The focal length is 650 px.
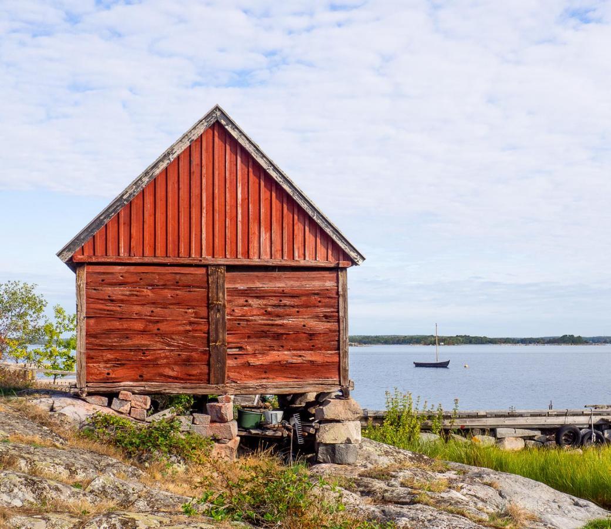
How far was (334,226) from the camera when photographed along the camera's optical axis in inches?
593

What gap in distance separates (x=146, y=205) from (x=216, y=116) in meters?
2.59

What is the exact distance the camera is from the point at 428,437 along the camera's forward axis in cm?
1991

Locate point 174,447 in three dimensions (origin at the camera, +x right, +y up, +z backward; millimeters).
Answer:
(-2675, -3720, -13172)

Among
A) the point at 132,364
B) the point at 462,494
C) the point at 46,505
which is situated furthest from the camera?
the point at 132,364

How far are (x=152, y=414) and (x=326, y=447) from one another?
405 centimetres

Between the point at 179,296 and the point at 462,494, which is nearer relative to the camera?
the point at 462,494

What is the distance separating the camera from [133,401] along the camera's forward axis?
14.3m

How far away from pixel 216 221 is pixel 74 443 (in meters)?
5.61

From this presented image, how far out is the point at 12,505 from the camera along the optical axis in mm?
7238

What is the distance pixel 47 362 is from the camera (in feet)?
88.7

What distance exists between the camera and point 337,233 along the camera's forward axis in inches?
595

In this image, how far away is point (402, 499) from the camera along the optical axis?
1140 cm

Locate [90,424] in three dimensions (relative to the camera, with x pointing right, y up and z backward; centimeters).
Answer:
(-441, -327, -1324)

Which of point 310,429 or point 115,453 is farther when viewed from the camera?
point 310,429

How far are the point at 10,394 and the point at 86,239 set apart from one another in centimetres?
461

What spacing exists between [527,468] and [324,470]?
4.84 metres

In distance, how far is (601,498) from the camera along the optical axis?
43.9 feet

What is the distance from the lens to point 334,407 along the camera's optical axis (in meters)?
15.0

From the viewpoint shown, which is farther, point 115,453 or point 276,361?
point 276,361

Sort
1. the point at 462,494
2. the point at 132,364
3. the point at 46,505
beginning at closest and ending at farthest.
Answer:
1. the point at 46,505
2. the point at 462,494
3. the point at 132,364

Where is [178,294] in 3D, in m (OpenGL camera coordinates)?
(-2.85, -0.66, -14.51)

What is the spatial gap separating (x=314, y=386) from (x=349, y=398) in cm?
91
